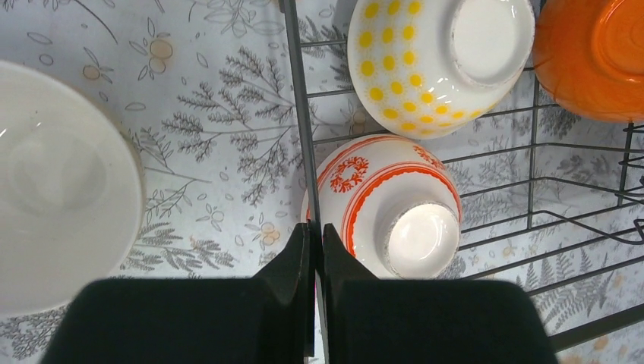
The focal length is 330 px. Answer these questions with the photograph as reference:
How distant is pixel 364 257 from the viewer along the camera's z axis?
185 mm

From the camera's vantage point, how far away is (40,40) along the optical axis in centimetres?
18.4

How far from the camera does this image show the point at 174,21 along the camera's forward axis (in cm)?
19.9

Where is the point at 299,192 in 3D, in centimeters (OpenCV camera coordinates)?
(-1.8, 0.6, 24.5)

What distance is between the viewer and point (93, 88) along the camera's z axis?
0.20 m

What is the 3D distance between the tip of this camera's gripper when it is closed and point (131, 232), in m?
0.09

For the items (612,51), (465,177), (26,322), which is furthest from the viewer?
(465,177)

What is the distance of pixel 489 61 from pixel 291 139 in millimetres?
132

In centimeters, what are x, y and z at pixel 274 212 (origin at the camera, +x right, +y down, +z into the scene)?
(-3.6, 2.0, 24.3)

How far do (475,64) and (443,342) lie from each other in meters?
0.18

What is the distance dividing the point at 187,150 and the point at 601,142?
1.232ft

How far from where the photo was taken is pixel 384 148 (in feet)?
0.65

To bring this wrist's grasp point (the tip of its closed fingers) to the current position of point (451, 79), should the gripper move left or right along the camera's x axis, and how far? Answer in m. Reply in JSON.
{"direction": "right", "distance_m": 0.071}

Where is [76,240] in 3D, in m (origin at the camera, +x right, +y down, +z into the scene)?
(-0.162, 0.036, 0.211)

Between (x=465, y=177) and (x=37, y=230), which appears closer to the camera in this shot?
(x=37, y=230)

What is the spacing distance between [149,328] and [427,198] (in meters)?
0.17

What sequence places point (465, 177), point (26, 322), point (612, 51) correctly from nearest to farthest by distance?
point (612, 51) < point (26, 322) < point (465, 177)

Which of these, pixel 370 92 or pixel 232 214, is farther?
pixel 232 214

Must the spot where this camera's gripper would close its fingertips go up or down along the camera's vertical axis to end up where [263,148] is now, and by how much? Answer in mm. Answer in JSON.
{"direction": "up", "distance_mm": 45}

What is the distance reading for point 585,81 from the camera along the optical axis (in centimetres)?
20.0

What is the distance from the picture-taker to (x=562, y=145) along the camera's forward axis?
0.30m

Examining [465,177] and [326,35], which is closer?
[326,35]

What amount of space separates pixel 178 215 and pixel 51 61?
11.6cm

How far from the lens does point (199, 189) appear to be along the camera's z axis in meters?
0.23

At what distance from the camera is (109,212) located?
213 mm

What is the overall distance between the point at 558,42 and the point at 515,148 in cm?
10.3

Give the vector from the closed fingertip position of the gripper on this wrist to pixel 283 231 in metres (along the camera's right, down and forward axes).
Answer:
(-0.028, 0.016, 0.099)
